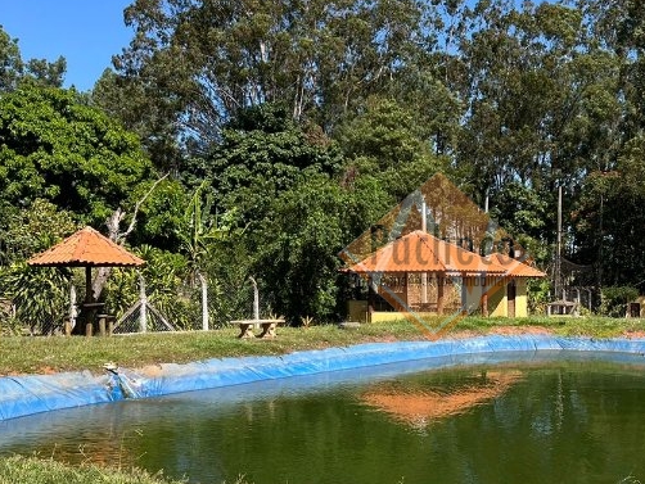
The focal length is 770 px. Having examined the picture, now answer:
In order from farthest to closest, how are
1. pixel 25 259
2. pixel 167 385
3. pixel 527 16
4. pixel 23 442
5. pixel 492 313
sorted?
pixel 527 16 → pixel 492 313 → pixel 25 259 → pixel 167 385 → pixel 23 442

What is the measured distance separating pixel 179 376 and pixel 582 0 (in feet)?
75.8

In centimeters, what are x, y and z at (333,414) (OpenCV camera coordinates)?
(15, 220, 995)

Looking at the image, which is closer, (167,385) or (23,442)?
(23,442)

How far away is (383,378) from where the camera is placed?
13.3 meters

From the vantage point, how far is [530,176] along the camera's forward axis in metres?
25.5

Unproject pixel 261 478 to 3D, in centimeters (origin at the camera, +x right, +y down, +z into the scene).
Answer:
(-51, 202, 672)

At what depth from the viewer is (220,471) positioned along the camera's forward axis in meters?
6.98

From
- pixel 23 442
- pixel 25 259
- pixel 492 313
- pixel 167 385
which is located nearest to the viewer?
pixel 23 442

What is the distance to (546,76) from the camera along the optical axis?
23.8 m

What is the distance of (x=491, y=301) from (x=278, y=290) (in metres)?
5.78

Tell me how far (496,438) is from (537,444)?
54 centimetres

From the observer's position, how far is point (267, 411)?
10217 millimetres

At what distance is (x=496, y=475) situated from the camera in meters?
6.54

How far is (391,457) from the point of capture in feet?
24.3

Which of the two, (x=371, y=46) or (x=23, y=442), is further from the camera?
(x=371, y=46)

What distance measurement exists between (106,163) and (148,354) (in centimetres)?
856

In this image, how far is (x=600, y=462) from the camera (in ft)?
22.5

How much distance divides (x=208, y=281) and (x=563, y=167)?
13.2 metres

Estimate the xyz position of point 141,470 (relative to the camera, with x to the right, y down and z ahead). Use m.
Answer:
(-1.46, 1.89, 6.63)

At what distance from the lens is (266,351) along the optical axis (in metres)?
13.5

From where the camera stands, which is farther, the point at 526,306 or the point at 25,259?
the point at 526,306

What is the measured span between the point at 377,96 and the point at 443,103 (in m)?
2.30
